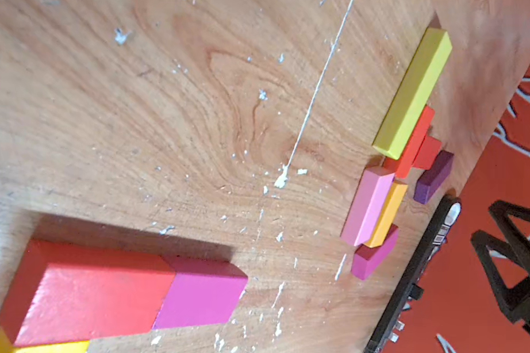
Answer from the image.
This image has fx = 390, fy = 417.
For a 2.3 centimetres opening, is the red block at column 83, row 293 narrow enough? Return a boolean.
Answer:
false
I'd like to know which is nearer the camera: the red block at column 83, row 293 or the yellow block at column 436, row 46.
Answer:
That's the red block.
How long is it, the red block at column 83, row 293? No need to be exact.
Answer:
I make the red block at column 83, row 293 about 6 centimetres.
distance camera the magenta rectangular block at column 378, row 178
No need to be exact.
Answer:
Close to 30 centimetres.
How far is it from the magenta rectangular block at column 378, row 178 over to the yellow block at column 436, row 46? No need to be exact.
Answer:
It comes to 10 centimetres.
